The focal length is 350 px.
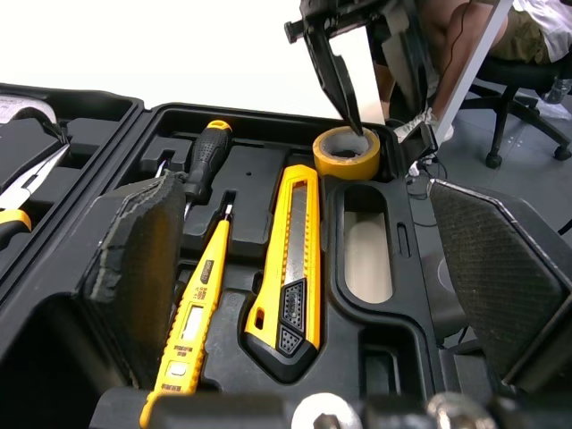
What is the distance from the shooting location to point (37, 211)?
0.22m

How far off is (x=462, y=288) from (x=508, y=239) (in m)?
0.02

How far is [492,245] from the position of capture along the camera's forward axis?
72 mm

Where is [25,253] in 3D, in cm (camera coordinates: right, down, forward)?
(-13.9, 2.1, 18.5)

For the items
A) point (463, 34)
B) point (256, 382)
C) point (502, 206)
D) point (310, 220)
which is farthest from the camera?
point (463, 34)

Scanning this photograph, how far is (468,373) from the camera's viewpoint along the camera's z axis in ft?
0.48

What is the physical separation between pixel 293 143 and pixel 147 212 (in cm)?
21.5

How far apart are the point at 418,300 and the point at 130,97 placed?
0.842ft

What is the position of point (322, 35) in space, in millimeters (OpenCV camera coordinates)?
(24, -117, 229)

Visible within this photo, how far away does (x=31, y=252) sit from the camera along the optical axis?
0.610 ft

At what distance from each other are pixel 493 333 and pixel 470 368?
0.312 feet

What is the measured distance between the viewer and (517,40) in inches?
49.10

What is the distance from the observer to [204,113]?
0.28m

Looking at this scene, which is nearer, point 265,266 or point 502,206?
point 502,206

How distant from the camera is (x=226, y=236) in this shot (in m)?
0.21

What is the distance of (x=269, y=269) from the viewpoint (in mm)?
191

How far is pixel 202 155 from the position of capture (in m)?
0.24

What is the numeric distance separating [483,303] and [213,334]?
124mm

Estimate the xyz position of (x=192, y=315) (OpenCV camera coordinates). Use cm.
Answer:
(-4.5, 5.0, 17.1)

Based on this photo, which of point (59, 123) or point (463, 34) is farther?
point (463, 34)

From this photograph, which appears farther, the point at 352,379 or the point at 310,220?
the point at 310,220

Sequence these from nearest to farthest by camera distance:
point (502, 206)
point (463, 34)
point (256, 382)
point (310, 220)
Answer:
point (502, 206)
point (256, 382)
point (310, 220)
point (463, 34)

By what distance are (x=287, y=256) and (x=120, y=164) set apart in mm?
129
